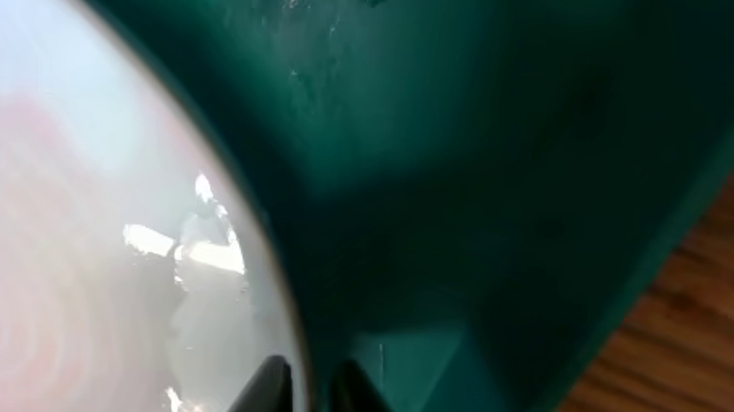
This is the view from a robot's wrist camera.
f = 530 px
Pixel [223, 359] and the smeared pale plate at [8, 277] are 4.8 centimeters apart.
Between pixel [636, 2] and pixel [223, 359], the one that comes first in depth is pixel [636, 2].
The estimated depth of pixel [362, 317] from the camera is 10.1 centimeters.
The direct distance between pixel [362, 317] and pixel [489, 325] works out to 2.3 centimeters.
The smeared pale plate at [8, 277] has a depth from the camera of 9.9 centimeters.
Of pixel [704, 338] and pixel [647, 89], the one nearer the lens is pixel [647, 89].
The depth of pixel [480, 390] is 10.7 centimeters.
